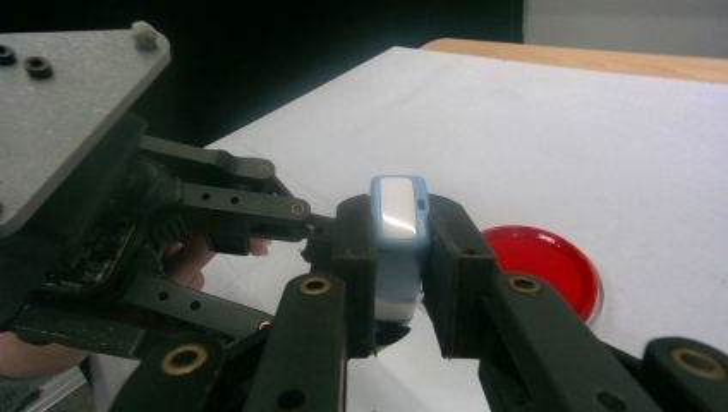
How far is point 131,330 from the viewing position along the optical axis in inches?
4.20

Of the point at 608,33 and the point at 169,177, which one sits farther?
the point at 608,33

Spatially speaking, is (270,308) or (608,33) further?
(608,33)

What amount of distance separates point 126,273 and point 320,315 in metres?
0.087

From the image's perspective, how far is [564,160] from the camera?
11.27 inches

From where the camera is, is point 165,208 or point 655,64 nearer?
point 165,208

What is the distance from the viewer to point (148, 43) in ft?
0.304

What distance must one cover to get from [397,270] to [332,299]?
0.097 feet

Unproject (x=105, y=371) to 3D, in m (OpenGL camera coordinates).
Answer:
(-0.165, -0.107, -0.237)

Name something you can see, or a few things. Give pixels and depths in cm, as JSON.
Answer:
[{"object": "block", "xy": [397, 225], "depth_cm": 8.9}]

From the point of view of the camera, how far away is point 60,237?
9.0 cm

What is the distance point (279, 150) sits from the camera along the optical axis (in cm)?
41.5

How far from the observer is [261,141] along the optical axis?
0.440 m

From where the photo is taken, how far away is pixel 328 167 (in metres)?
0.363

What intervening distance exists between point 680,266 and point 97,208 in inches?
10.30

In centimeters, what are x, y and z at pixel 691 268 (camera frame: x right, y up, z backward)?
(17.4, -3.4, -19.6)

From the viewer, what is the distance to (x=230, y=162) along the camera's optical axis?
5.67 inches
